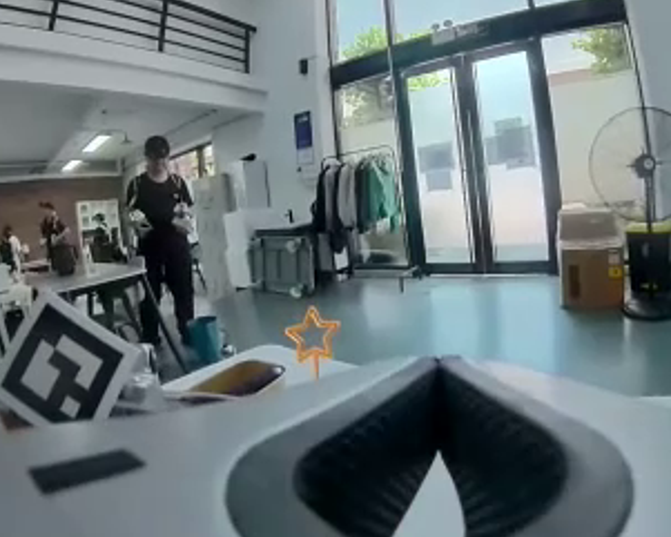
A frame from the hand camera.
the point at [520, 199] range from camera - 10 feet.
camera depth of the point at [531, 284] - 10 feet.
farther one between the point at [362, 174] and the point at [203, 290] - The point at [203, 290].
